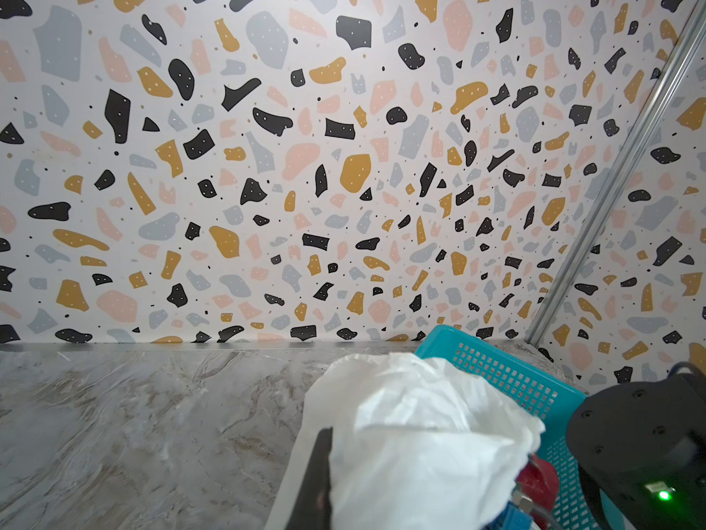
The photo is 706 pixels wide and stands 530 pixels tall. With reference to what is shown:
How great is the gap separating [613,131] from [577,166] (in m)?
0.094

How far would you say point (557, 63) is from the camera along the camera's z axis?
0.584 m

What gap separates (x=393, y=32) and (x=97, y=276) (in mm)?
586

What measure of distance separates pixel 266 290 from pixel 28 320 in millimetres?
371

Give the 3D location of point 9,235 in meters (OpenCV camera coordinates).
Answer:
(-0.485, -0.040, 0.398)

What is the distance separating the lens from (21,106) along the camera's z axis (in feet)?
1.171

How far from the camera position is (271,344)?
594 millimetres

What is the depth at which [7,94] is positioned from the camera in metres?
0.349

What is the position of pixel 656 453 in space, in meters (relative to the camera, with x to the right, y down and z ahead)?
(0.138, 0.080, 0.138)

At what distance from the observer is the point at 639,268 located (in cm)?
69.2

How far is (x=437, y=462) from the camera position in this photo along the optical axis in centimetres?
7.6

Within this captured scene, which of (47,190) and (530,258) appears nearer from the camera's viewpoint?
(47,190)

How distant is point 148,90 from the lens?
39.5cm

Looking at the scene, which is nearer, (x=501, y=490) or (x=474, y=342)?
(x=501, y=490)

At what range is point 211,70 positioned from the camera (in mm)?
412

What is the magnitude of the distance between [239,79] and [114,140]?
0.190m

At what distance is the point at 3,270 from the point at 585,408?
695mm

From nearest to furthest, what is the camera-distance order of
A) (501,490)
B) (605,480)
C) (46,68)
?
(501,490)
(605,480)
(46,68)

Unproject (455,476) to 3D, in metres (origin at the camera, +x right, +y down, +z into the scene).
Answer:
(0.026, 0.052, 0.076)

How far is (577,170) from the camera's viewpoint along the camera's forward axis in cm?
70.0

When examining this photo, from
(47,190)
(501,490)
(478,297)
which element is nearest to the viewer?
(501,490)

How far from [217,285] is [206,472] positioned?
0.923ft
